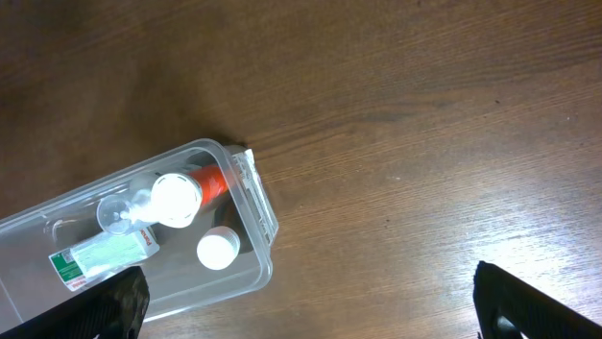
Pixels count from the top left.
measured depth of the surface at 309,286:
36.1 centimeters
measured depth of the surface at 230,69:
33.2 centimeters
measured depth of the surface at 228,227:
25.4 centimeters
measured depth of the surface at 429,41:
30.3 centimeters
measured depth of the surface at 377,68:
31.3 centimeters
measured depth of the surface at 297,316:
36.9 centimeters
